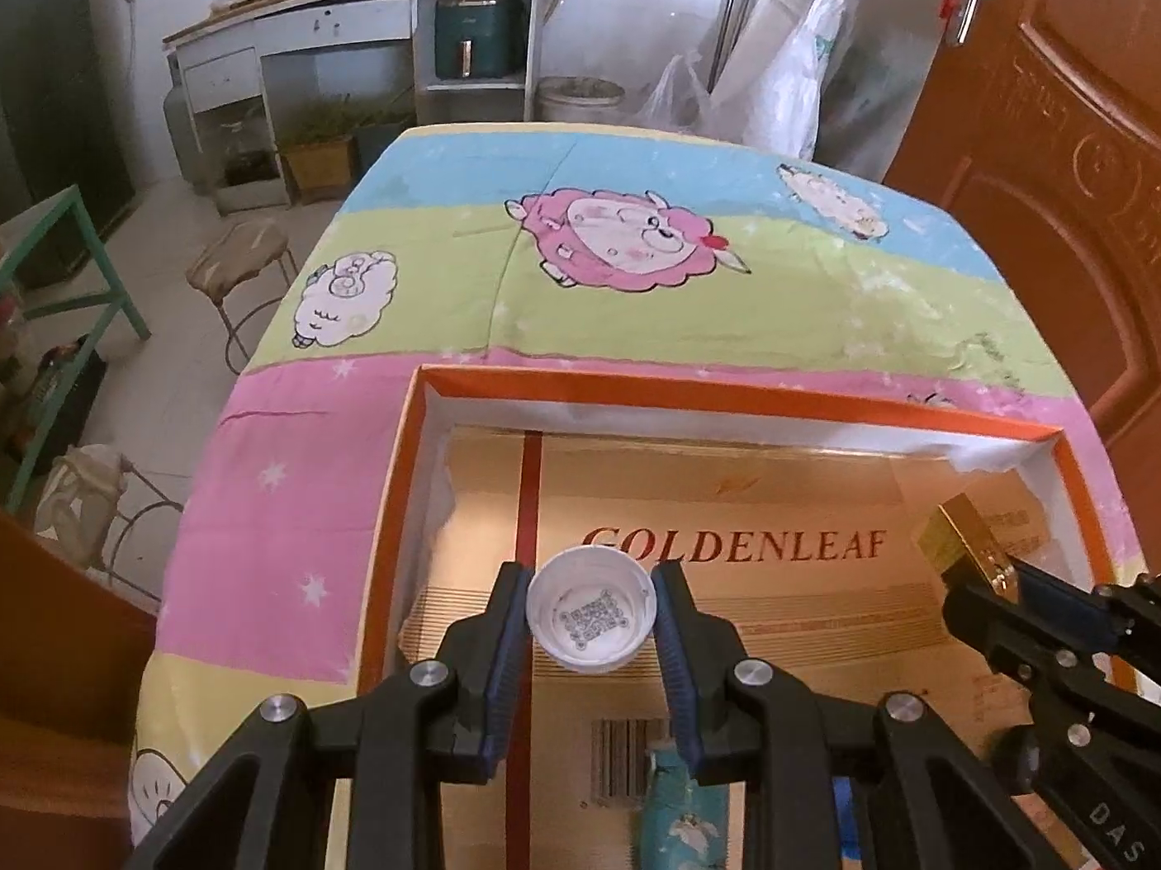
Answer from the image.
Verify: width of the white cap > 7 centimeters? (Y/N) N
Estimate the real-world distance between the sheep-print bedspread seen at column 545, row 247 and the white cap seen at column 590, row 604. (in centimetres) 19.7
In this image, which is closer: the sheep-print bedspread or the white cap? white cap
